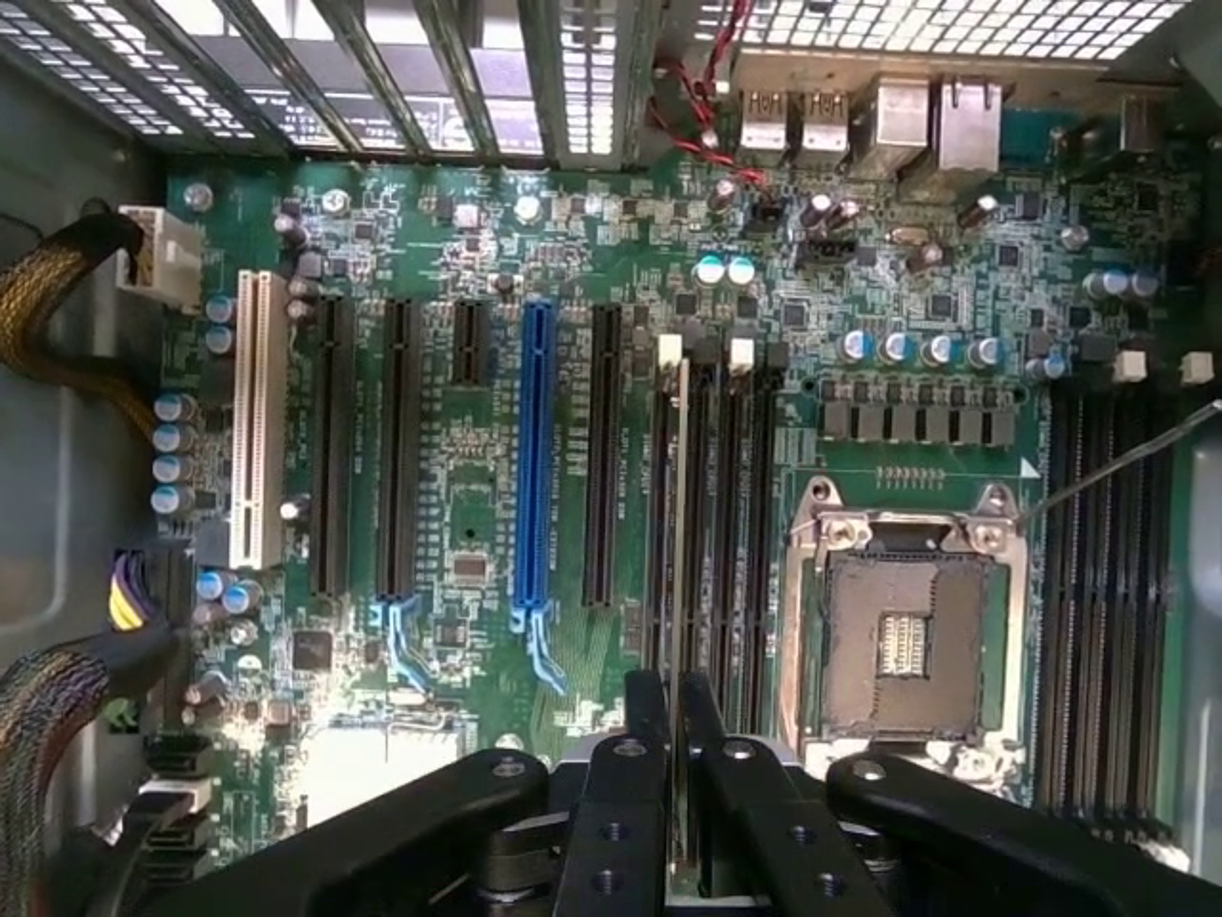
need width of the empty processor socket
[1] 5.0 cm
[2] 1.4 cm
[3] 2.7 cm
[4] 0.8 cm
[1]

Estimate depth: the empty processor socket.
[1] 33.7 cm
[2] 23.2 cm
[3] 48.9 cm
[2]

